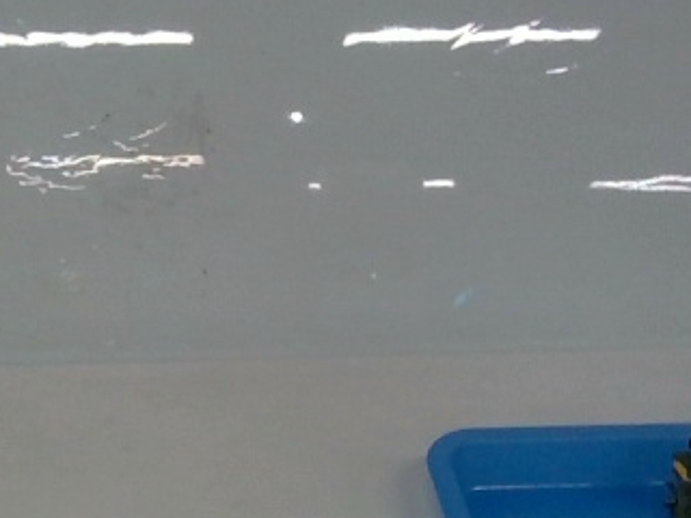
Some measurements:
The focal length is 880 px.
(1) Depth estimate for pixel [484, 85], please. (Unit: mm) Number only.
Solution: 695
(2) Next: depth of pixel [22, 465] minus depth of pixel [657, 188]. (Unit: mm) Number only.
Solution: -192
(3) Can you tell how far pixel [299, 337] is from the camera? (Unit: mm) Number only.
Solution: 694
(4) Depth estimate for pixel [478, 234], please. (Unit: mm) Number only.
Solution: 707
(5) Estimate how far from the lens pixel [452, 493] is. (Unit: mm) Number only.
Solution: 483
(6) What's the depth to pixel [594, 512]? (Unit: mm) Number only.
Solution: 521
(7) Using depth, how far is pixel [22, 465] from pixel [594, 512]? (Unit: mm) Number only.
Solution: 353
